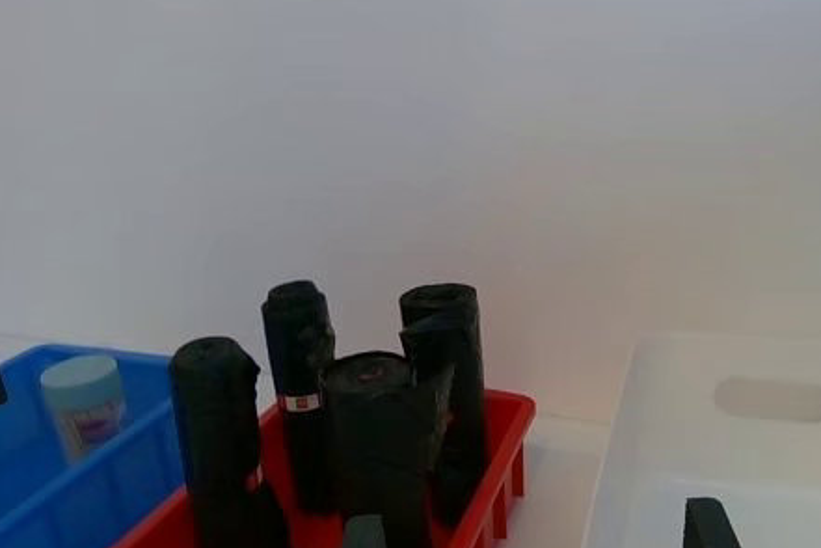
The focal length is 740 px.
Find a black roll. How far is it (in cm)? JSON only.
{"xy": [242, 532], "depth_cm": 39.4}
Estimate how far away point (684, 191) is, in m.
0.528
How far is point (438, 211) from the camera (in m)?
0.586
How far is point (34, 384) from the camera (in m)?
0.579
